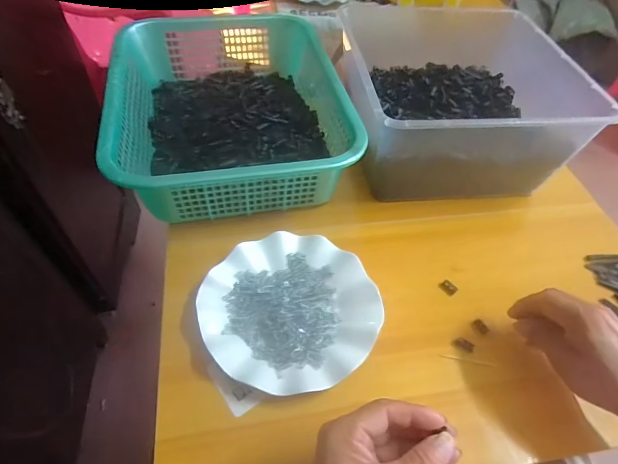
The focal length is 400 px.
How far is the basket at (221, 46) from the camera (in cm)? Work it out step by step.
Edge pixels: (98, 129), (365, 129)
Actual size ≈ 37.7 cm
Size in the image = 365 - 98 = 267 px
Depth = focal length × actual size / size in the image = 400 × 37.7 / 267 = 56.5 cm
